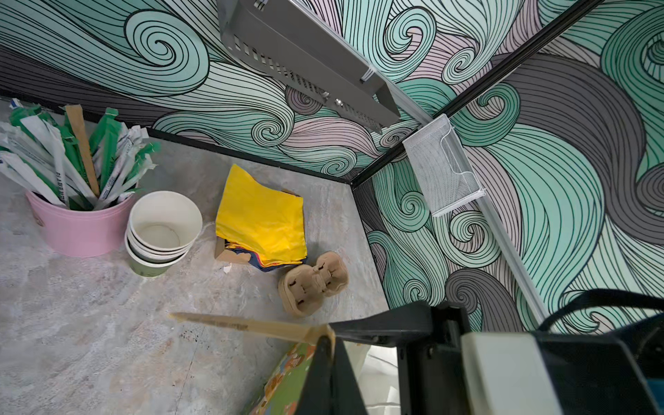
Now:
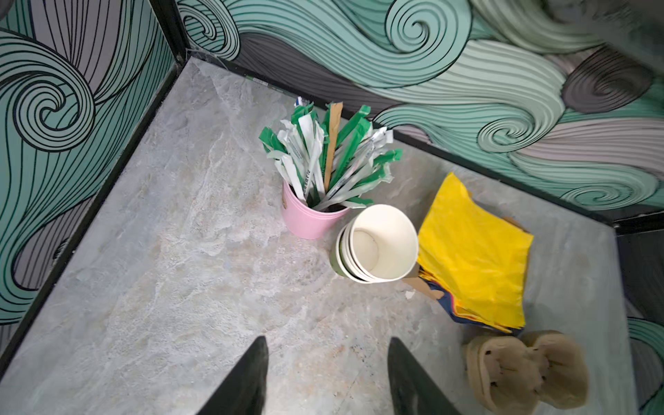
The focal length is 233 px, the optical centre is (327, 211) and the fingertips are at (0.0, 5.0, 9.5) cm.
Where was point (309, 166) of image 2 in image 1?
[57, 168]
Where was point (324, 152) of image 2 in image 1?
[75, 153]
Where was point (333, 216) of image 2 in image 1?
[109, 214]
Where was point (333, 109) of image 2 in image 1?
[69, 111]
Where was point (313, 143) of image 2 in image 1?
[52, 144]
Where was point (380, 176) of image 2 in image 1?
[144, 165]
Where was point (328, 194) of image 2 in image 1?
[100, 198]
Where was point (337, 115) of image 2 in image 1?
[78, 117]
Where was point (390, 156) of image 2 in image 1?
[149, 148]
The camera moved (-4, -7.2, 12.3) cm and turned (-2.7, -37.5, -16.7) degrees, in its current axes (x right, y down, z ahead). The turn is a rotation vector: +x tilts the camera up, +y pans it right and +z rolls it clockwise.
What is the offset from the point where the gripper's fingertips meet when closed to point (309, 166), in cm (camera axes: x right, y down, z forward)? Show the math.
Same point in image 1: (57, 168)
Lens distortion: small
With the camera's turn undone = (57, 168) rotated by (2.7, 37.5, 16.7) degrees = (292, 138)
Disparity in y = 138 − 166 = -28 px
Pixels from centre = 138 − 211 = -73 px
Depth = (focal length × move down − pixels from centre × move ahead) / disparity = (233 × (-7.2) − (-73) × 12.3) / (-28) = (-1677.6 − (-897.9)) / (-28) = -779.7 / (-28) = 27.8 cm
Right of the camera ≈ -2.1 cm
Down from the camera ≈ -5.1 cm
Offset = (right, down, depth) − fingertips = (-2.1, -5.1, 27.8) − (0.0, 5.0, 9.5) = (-2.1, -10.1, 18.3) cm
If I closed now, would that point be between the fingertips? no
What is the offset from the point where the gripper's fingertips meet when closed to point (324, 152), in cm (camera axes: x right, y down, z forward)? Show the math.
Same point in image 1: (75, 153)
Lens distortion: small
With the camera's turn undone = (75, 153) rotated by (2.7, 37.5, 16.7) degrees = (303, 129)
Disparity in y = 129 − 152 = -23 px
Pixels from centre = 129 − 211 = -82 px
Depth = (focal length × move down − pixels from centre × move ahead) / disparity = (233 × (-7.2) − (-82) × 12.3) / (-23) = (-1677.6 − (-1008.6)) / (-23) = -669 / (-23) = 29.1 cm
Right of the camera ≈ -0.4 cm
Down from the camera ≈ -7.0 cm
Offset = (right, down, depth) − fingertips = (-0.4, -7.0, 29.1) − (0.0, 5.0, 9.5) = (-0.4, -12.0, 19.6) cm
If I closed now, would that point be between the fingertips? no
